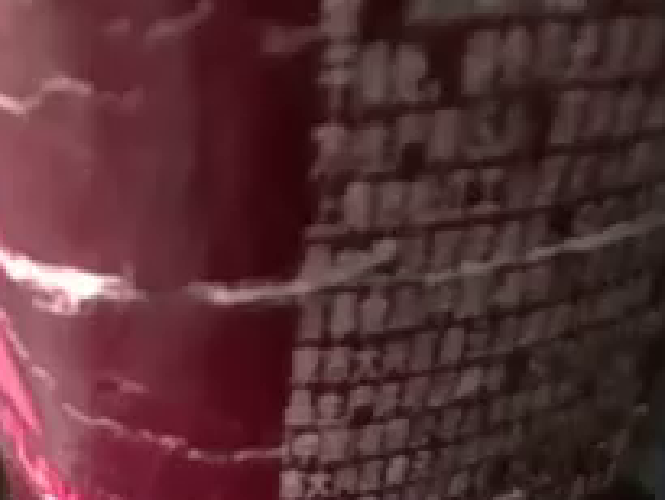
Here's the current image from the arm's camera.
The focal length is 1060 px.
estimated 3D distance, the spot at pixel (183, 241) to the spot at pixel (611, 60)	0.018 m
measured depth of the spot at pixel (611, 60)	0.044 m
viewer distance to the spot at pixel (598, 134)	0.046 m
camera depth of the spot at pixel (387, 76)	0.042 m
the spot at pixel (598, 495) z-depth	0.067 m
